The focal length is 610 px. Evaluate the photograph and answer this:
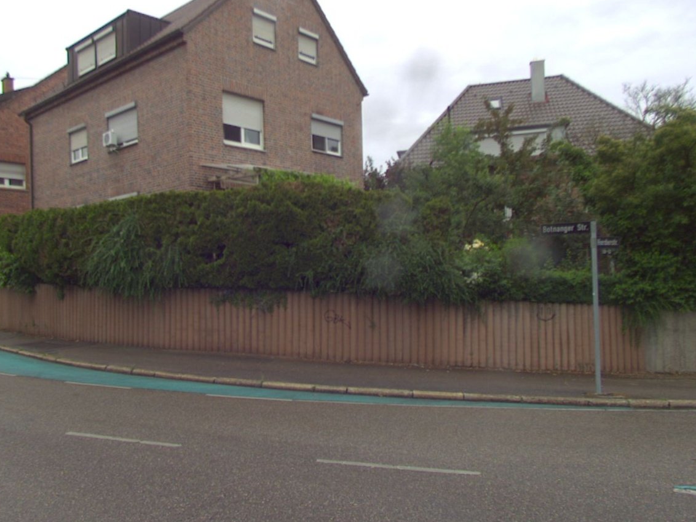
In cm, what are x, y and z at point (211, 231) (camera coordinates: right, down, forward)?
(-334, -71, 1470)

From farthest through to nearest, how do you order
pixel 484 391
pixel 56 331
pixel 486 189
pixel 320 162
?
pixel 320 162
pixel 56 331
pixel 486 189
pixel 484 391

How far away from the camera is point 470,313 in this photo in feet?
48.1

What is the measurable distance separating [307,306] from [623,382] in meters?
6.85

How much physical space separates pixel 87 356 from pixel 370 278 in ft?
23.3

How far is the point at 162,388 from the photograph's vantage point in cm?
1060

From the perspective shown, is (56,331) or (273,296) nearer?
(273,296)

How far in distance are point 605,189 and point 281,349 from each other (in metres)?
8.00

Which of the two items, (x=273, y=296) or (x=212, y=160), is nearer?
(x=273, y=296)

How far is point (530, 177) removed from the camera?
24956 millimetres

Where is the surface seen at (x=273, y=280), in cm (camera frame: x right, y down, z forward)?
(-178, 44, 1453)

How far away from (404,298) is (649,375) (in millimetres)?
5810

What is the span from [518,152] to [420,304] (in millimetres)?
12740

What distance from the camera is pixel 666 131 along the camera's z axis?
13770 millimetres

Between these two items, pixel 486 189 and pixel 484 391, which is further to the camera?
pixel 486 189

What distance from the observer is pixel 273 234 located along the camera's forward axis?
14275 mm

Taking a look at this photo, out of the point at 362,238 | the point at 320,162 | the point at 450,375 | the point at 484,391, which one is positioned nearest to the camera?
the point at 484,391

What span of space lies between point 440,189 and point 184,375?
8.41m

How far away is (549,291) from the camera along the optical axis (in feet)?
48.5

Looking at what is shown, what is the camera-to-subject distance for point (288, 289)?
14.8 metres

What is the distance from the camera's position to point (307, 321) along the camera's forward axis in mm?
14722

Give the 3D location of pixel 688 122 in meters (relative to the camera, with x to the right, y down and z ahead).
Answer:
(7.03, -2.80, 13.94)

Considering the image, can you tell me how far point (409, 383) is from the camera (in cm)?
1159
